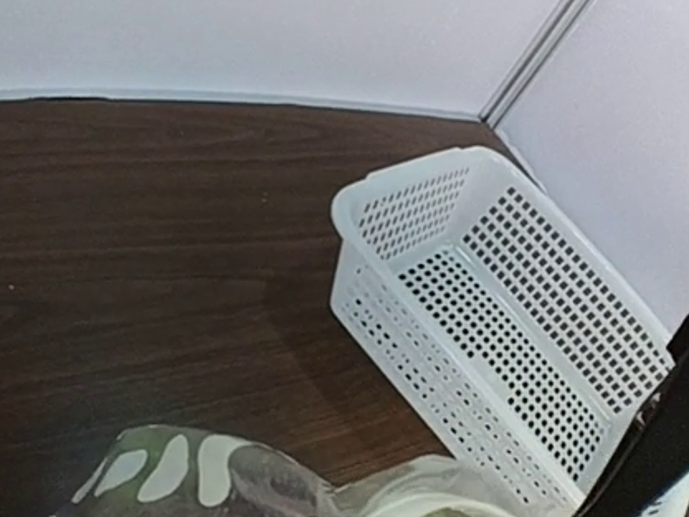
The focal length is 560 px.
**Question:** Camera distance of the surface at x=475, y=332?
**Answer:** About 51.1 cm.

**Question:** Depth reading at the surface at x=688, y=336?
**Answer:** About 14.5 cm.

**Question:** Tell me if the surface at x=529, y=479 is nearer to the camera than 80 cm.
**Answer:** Yes.

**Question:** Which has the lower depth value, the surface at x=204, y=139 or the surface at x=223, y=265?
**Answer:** The surface at x=223, y=265.

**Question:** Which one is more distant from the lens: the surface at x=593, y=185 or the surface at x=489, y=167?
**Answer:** The surface at x=593, y=185.

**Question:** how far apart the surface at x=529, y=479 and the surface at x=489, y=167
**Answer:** About 31.0 cm.

